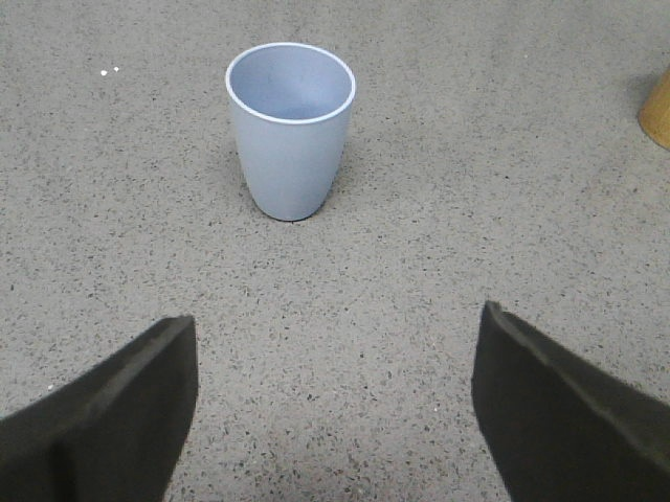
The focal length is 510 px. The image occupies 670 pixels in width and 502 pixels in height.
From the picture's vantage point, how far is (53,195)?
37.1 cm

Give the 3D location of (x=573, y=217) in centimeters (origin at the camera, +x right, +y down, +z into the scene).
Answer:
(18.5, -0.8, 40.3)

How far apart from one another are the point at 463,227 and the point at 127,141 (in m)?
0.272

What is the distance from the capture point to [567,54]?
1.802 feet

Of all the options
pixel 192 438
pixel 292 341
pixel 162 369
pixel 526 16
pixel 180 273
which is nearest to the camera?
pixel 162 369

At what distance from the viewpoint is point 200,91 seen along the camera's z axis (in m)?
0.458

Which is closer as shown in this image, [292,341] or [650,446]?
[650,446]

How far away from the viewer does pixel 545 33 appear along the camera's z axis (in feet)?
1.873

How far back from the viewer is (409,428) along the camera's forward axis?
0.958 feet

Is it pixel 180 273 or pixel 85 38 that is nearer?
pixel 180 273

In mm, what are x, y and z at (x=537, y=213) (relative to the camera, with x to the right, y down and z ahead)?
(157, -11, 402)

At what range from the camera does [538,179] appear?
0.426 metres

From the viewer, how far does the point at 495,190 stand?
414 millimetres

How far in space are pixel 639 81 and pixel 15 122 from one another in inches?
22.94

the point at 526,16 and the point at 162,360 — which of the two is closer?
the point at 162,360

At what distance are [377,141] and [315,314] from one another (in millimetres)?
175

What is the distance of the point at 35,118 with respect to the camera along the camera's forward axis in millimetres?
418

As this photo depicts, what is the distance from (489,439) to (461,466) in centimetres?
20.5

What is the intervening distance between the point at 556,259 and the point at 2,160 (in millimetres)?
417

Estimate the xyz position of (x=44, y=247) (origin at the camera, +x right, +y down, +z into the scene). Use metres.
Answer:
(-0.193, 0.013, 0.344)

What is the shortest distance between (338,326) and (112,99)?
11.06 inches

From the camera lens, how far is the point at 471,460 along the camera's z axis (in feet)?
0.933

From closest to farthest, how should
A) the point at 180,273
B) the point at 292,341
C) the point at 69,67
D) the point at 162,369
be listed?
the point at 162,369 < the point at 292,341 < the point at 180,273 < the point at 69,67
